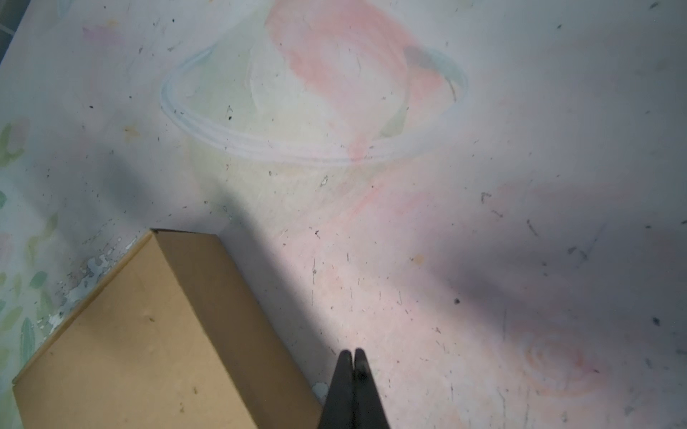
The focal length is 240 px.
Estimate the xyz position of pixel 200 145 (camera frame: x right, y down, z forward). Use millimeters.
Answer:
(-134, -66, 217)

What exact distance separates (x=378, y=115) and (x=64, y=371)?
0.860 feet

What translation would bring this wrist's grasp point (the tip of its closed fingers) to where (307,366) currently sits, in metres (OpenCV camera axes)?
(-0.028, 0.042, 0.075)

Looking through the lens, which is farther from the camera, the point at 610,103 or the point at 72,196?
the point at 72,196

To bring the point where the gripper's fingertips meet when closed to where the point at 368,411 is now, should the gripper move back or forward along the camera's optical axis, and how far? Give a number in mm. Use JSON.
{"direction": "back", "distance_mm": 29}

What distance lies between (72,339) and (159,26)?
277mm

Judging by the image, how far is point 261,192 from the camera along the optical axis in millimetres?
195

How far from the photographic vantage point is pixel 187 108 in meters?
0.23

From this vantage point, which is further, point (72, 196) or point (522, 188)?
point (72, 196)

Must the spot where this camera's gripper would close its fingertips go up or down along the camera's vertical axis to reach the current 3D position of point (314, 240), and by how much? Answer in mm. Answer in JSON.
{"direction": "up", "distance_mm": 39}

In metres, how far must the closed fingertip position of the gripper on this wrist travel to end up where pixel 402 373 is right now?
0.08

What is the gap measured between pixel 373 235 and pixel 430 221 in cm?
3.8

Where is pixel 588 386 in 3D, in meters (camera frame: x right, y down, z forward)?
(0.129, 0.082, 0.130)

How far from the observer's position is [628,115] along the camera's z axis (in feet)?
0.46

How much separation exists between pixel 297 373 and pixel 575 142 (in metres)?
0.22

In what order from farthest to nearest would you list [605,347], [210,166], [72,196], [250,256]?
[72,196] > [210,166] > [250,256] > [605,347]

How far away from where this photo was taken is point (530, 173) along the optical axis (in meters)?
0.15

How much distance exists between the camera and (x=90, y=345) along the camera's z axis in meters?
0.15

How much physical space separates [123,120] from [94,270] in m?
0.14

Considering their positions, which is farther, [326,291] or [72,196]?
[72,196]

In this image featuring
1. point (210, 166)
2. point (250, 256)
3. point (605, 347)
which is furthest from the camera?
point (210, 166)

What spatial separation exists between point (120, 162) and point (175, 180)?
0.251ft

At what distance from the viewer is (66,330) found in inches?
6.32

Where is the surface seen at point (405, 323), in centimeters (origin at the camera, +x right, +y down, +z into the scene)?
(3.6, 6.0, 15.7)

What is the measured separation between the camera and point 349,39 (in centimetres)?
19.2

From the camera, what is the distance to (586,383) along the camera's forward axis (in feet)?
0.43

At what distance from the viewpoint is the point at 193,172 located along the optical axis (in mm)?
216
